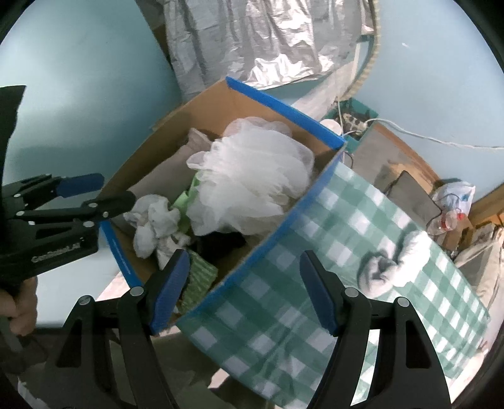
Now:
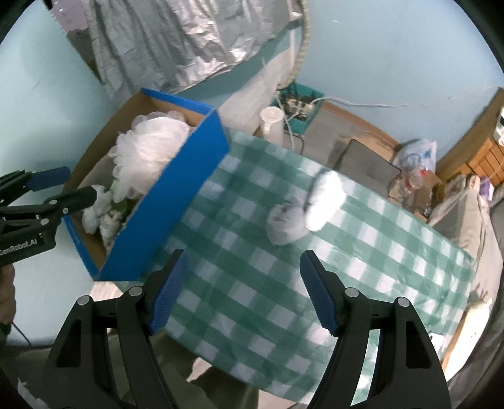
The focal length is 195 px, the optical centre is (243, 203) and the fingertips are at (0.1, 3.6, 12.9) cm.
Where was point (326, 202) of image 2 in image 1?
[413, 261]
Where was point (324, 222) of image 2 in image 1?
[408, 281]
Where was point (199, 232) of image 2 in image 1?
[287, 274]
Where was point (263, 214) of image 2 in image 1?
[357, 264]
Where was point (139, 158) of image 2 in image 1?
[237, 179]
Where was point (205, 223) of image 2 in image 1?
[295, 264]
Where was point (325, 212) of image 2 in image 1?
[411, 272]
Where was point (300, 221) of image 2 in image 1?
[393, 280]
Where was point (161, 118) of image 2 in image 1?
[274, 132]
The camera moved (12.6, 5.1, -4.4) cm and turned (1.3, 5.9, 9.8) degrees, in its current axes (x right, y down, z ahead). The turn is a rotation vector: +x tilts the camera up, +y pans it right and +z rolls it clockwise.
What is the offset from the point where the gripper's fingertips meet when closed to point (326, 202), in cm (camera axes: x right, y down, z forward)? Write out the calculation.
Match in image 1: (413, 261)
Lens distortion: too large to triangulate
Estimated depth: about 25.9 cm
Right of the camera: about 11.7 cm
Down from the camera: about -0.2 cm
Offset = (right, down, depth) - fingertips = (11.7, -0.2, 25.9) - (0.1, 3.6, 12.9) = (11.6, -3.8, 13.0) cm
Between the fingers? no
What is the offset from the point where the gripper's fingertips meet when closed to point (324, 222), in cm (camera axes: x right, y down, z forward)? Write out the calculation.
Match in image 1: (408, 281)
Lens distortion: too large to triangulate
Estimated depth: about 26.3 cm
Right of the camera: about 11.6 cm
Down from the camera: about 2.7 cm
Offset = (right, down, depth) - fingertips = (11.6, 2.7, 26.3) - (0.1, 3.6, 12.9) = (11.5, -0.9, 13.4) cm
Between the fingers? no
